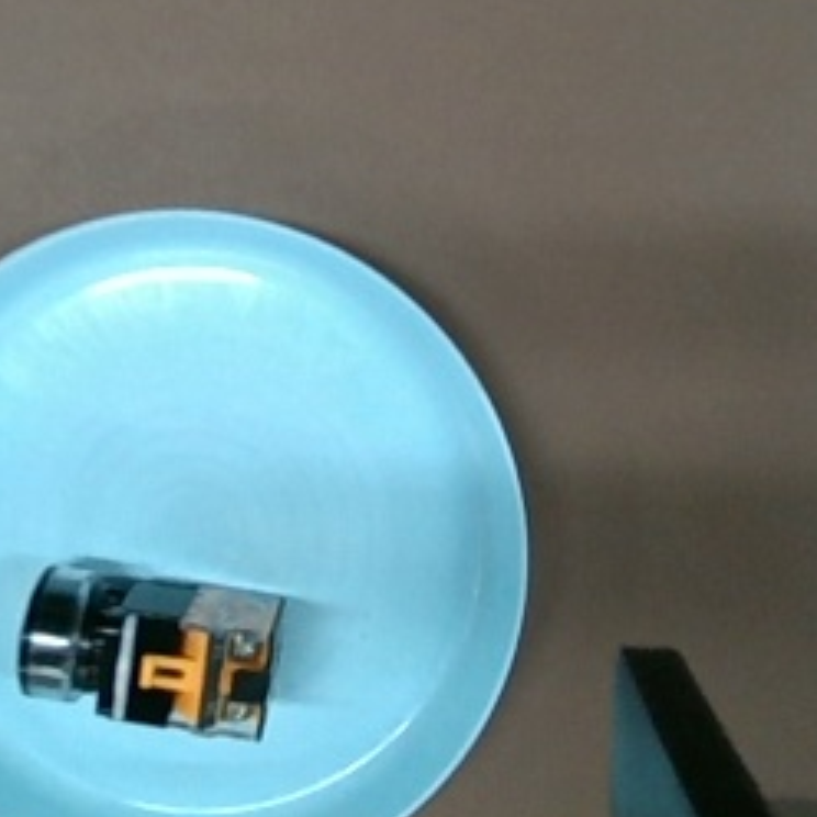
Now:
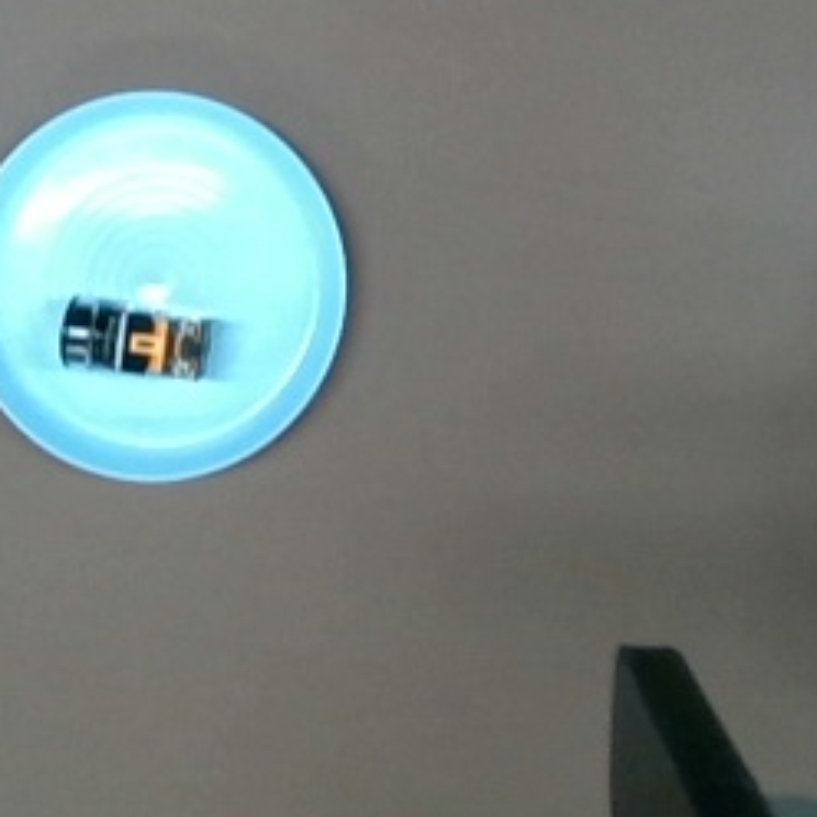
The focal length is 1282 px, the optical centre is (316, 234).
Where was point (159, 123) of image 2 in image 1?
[201, 267]
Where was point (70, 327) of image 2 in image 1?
[37, 630]
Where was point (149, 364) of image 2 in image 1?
[174, 707]
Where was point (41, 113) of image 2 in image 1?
out of view
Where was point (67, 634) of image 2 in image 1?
out of view
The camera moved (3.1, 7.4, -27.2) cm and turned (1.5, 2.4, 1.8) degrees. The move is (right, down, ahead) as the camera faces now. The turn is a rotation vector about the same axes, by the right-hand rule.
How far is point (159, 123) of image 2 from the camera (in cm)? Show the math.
Match in image 1: (201, 267)
Lens distortion: small
Without the rotation = (201, 267) rotated by (-1.5, -2.4, -1.8) degrees = (148, 305)
Shift in y = 305 - 123 = 182 px
Pixels from centre = 305 - 234 = 71 px
Depth = (focal length * move down - pixels from centre * move ahead) / shift = (1282 * 7.4 - 71 * (-27.2)) / 182 = (9486.8 - (-1931.2)) / 182 = 11418 / 182 = 62.7 cm
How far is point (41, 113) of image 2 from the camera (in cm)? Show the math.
Match in image 1: out of view, so can't triangulate
Depth by eye ~ 63.4 cm
